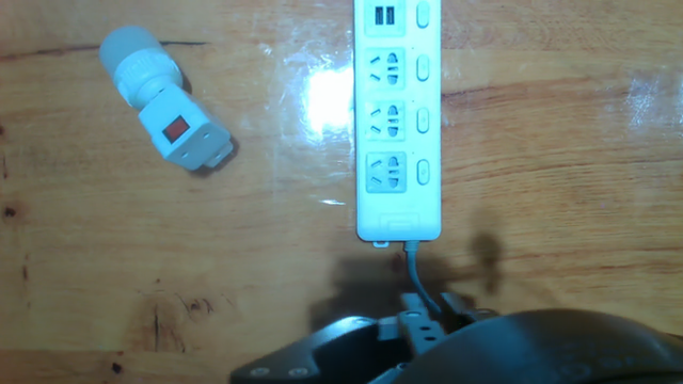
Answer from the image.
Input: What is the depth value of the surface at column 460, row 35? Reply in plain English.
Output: Relative to the camera, the surface at column 460, row 35 sits at a depth of 42.2 centimeters.
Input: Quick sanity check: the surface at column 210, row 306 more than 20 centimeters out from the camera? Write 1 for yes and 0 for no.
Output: 1
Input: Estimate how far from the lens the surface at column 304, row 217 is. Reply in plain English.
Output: The surface at column 304, row 217 has a depth from the camera of 42.9 centimeters.
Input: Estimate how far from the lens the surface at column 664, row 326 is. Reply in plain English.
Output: From where the picture was taken, the surface at column 664, row 326 is about 43.9 centimeters away.
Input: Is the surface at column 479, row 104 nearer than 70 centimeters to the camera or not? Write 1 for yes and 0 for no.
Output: 1
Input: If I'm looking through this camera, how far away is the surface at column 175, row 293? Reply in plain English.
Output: The camera sees the surface at column 175, row 293 at a depth of 43.0 centimeters.
